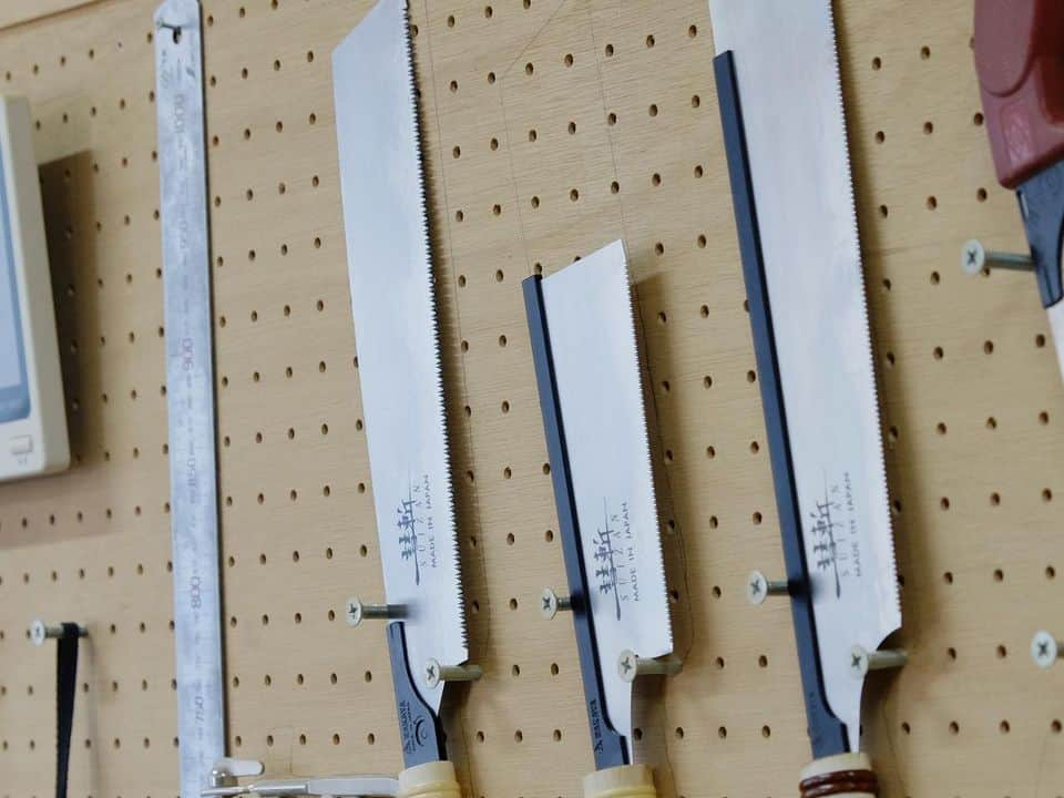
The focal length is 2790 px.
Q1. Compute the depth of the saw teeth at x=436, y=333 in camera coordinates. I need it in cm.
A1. The depth is 119.3 cm.

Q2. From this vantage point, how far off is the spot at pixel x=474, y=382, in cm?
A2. The spot at pixel x=474, y=382 sits about 119.5 cm away.

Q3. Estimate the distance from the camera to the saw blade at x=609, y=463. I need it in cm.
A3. Approximately 113.8 cm.

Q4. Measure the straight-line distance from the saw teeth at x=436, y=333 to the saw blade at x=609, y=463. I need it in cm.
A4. 10.9 cm

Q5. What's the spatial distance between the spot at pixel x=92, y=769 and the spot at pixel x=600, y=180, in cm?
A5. Best guess: 38.6 cm.

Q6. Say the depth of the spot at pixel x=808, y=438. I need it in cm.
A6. Roughly 107.8 cm.

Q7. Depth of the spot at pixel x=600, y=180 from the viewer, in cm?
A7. I'd say 116.0 cm.

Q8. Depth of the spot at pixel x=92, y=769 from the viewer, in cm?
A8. Roughly 132.2 cm from the viewpoint.

